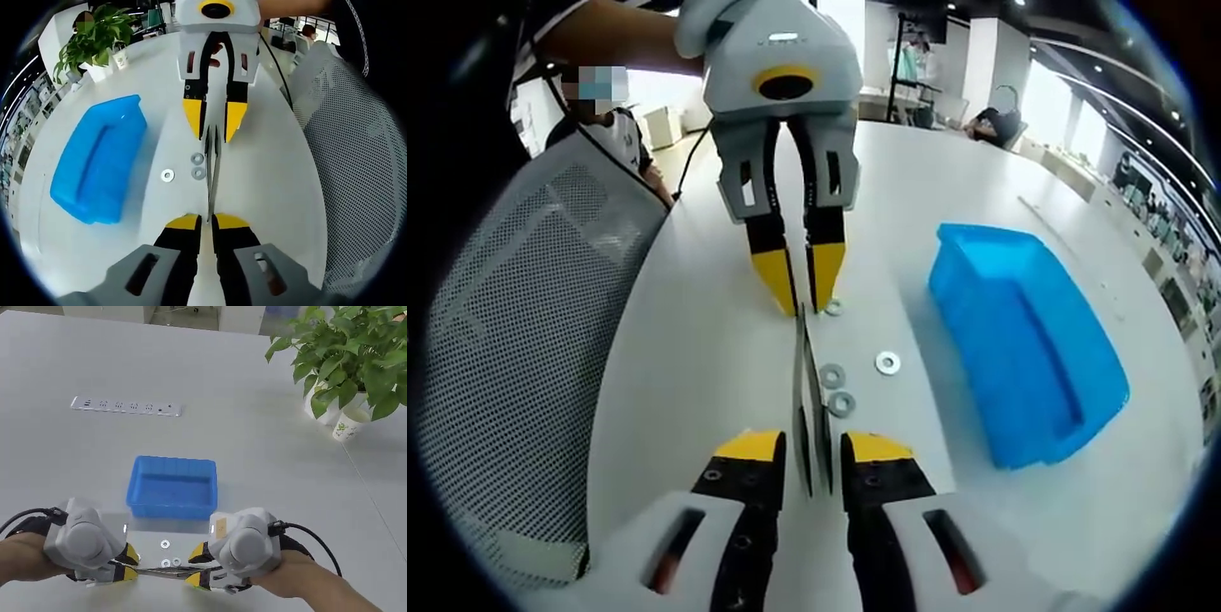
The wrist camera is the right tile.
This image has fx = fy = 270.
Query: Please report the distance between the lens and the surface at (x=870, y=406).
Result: Approx. 143 millimeters
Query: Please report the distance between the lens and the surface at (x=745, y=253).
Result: Approx. 225 millimeters
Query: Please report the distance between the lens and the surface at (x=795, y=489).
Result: Approx. 113 millimeters
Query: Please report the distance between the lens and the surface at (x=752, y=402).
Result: Approx. 142 millimeters
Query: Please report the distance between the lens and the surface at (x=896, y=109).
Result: Approx. 1748 millimeters
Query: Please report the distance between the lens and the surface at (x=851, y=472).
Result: Approx. 76 millimeters
